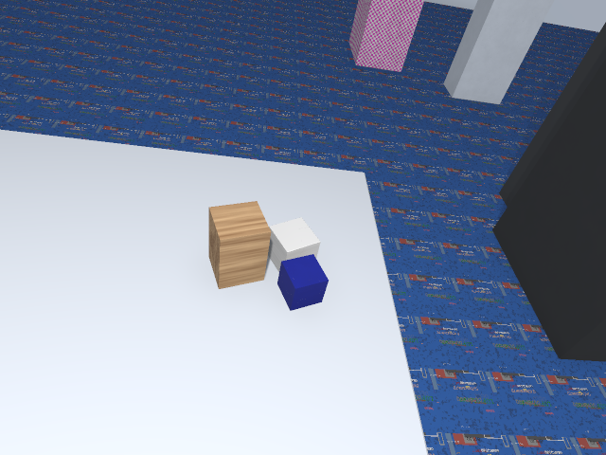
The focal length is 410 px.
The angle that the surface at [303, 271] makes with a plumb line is 90°.
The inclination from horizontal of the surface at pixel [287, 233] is 0°.
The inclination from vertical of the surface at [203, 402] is 90°.
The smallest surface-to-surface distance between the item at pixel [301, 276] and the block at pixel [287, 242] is 6 millimeters.
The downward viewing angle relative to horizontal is 43°.
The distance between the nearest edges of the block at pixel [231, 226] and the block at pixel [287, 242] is 14 millimeters.
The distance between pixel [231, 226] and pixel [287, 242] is 65 millimeters.
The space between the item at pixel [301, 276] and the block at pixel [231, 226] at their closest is 14 millimeters.
